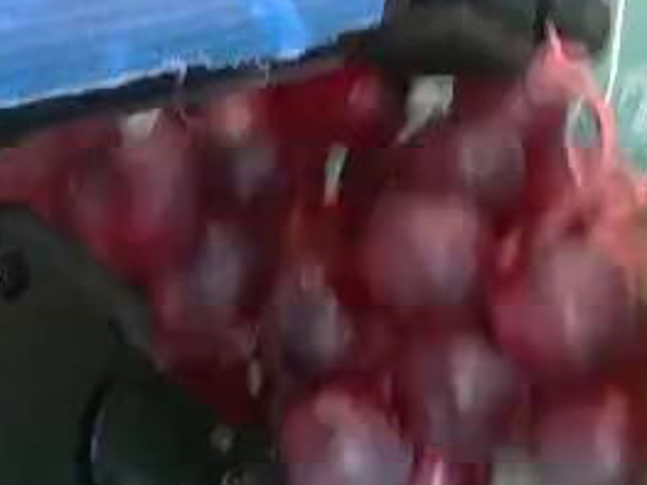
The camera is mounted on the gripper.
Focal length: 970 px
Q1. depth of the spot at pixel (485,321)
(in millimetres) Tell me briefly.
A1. That's 119 mm.

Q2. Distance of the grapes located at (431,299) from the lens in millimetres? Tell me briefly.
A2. Close to 119 mm.

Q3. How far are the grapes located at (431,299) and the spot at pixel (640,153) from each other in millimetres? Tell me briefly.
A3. The distance is about 76 mm.

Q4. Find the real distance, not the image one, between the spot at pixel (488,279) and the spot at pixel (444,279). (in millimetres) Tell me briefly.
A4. Just about 6 mm.

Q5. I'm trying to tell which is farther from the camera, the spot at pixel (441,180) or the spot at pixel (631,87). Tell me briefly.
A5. That would be the spot at pixel (631,87).

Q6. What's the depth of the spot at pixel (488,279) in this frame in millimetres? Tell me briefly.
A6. That's 120 mm.

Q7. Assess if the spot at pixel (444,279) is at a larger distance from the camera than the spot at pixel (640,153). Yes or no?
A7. no

